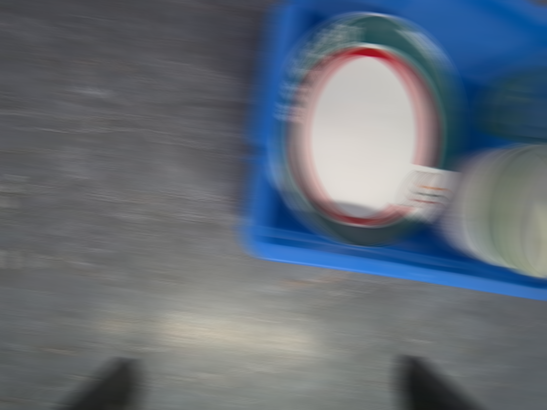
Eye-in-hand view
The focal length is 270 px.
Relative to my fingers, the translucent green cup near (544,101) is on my right.
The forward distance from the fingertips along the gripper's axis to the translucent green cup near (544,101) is 0.217 meters.
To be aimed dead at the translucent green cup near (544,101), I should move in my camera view up.
